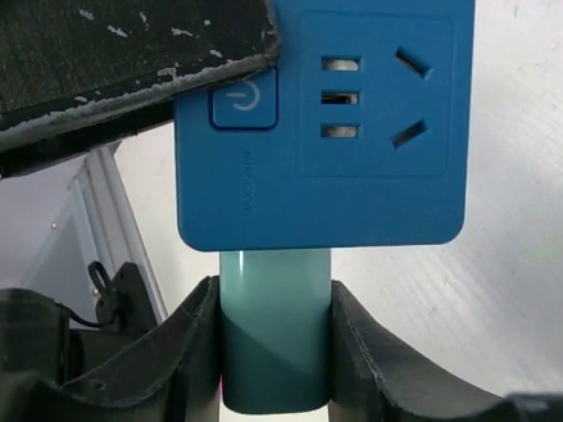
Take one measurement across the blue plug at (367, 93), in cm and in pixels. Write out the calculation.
Actual size: about 4.8 cm
Opposite edges: (216, 91), (469, 96)
Size in the image = sqrt((469 - 216)^2 + (96 - 91)^2) = 253 px
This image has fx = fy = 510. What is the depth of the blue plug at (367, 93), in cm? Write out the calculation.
Depth = focal length * actual size / size in the image = 510 * 4.8 / 253 = 9.7 cm
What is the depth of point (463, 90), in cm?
9.7
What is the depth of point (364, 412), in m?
0.081
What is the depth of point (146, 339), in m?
0.098
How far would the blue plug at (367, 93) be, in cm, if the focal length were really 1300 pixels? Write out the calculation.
Depth = focal length * actual size / size in the image = 1300 * 4.8 / 253 = 24.7 cm
